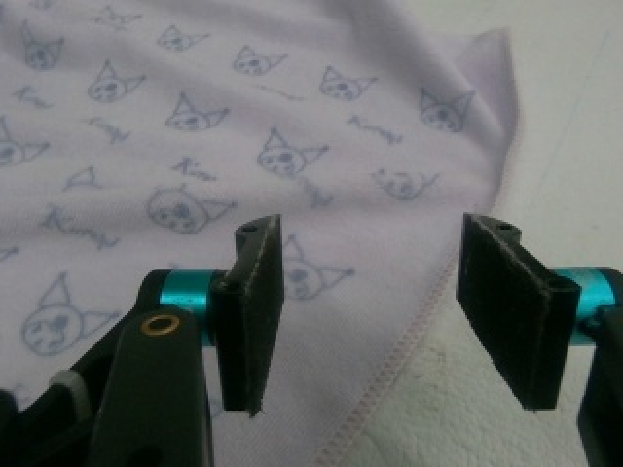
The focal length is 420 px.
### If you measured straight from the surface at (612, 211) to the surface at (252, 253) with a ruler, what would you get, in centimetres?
About 15.7 centimetres

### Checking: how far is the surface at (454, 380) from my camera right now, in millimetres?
About 129 millimetres

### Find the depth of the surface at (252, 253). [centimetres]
About 8.5 centimetres

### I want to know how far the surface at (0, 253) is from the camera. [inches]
About 6.4 inches

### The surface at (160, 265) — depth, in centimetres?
About 15.8 centimetres

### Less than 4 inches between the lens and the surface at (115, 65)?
No

